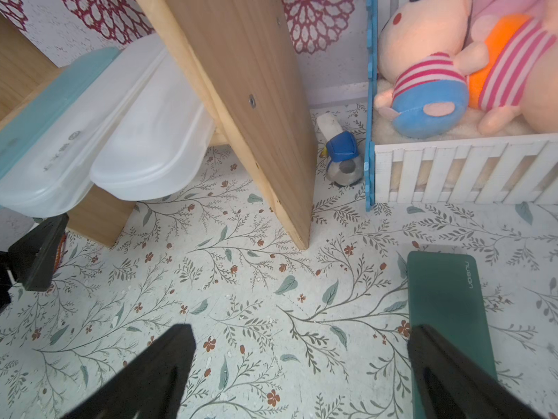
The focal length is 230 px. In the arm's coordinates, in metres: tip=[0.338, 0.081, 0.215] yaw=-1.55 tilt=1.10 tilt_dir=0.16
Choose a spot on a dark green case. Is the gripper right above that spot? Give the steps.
Dark green case: at (447, 304)
Going straight down, the gripper lands at: (349, 368)
Error right in the image ~ 0.108 m
Error up in the image ~ 0.051 m
Image right, in the arm's axes = (cos(yaw), sin(yaw)) = (cos(-1.55), sin(-1.55)) = (0.021, -1.000)
Image up, in the arm's axes = (-sin(yaw), cos(yaw)) = (1.000, 0.021)
Move = error right * image right + error up * image up = 0.108 * (0.021, -1.000) + 0.051 * (1.000, 0.021) = (0.053, -0.107) m
Target = tip + move = (0.338, 0.081) + (0.053, -0.107) = (0.391, -0.026) m
Length of the move = sqrt(0.053**2 + (-0.107)**2) = 0.119 m
Lined up (within 0.02 m)? 0.119 >= 0.02, so no
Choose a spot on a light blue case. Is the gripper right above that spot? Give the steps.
Light blue case: at (30, 117)
Going straight down, the gripper lands at: (349, 368)
Error right in the image ~ -0.279 m
Error up in the image ~ 0.188 m
Image right, in the arm's axes = (cos(yaw), sin(yaw)) = (cos(-1.55), sin(-1.55)) = (0.021, -1.000)
Image up, in the arm's axes = (-sin(yaw), cos(yaw)) = (1.000, 0.021)
Move = error right * image right + error up * image up = -0.279 * (0.021, -1.000) + 0.188 * (1.000, 0.021) = (0.182, 0.283) m
Target = tip + move = (0.338, 0.081) + (0.182, 0.283) = (0.520, 0.364) m
Length of the move = sqrt(0.182**2 + 0.283**2) = 0.336 m
Lined up (within 0.02 m)? 0.336 >= 0.02, so no
